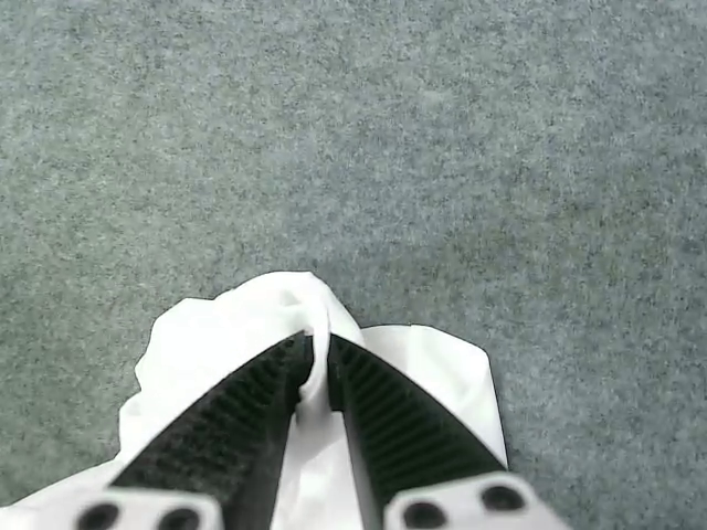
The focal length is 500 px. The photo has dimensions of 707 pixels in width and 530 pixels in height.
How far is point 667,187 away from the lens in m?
0.227

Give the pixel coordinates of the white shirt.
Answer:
(231, 332)

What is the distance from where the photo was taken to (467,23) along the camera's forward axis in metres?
0.242

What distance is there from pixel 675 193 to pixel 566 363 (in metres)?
0.091

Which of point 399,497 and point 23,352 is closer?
point 399,497

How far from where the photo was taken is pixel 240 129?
0.250m

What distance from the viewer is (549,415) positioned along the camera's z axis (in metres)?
0.226

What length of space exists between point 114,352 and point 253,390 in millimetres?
168

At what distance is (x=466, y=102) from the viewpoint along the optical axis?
0.786 ft

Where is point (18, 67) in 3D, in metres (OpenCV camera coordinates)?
(-0.172, -0.099, 0.262)

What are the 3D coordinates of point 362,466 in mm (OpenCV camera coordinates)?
(3, 37, 90)

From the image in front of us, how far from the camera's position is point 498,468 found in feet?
0.276

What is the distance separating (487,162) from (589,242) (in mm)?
58

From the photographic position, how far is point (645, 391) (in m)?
0.222

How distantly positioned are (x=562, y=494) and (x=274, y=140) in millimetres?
210

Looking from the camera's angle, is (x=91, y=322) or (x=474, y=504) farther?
(x=91, y=322)

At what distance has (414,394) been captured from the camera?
0.109 metres
